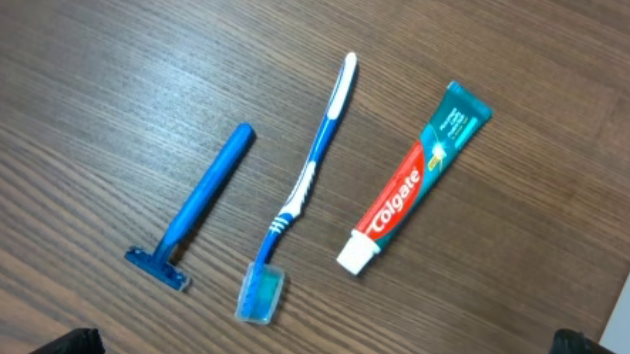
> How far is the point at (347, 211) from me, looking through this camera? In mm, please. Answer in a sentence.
The point at (347, 211) has a depth from the camera of 303 millimetres.
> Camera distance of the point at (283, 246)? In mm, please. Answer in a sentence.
Seen from the camera, the point at (283, 246) lies at a depth of 299 millimetres.
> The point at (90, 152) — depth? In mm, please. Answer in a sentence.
The point at (90, 152) appears at a camera distance of 306 millimetres.
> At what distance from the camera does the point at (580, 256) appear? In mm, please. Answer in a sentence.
The camera is separated from the point at (580, 256) by 301 millimetres.
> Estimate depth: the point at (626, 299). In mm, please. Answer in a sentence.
The camera sees the point at (626, 299) at a depth of 290 millimetres.
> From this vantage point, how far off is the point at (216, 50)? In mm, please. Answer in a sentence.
The camera depth at the point at (216, 50) is 318 millimetres.
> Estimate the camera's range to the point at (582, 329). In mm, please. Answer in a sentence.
The camera sees the point at (582, 329) at a depth of 295 millimetres.
